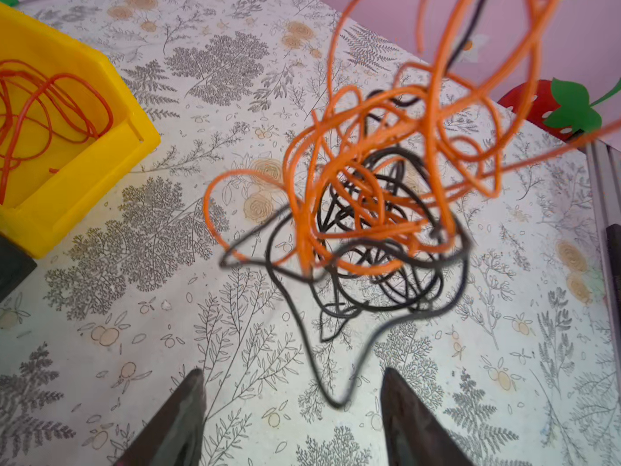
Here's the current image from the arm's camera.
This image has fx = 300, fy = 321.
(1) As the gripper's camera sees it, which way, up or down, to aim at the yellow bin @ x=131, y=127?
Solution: up
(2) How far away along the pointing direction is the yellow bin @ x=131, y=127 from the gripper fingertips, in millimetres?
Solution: 174
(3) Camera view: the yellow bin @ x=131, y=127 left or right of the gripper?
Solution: left
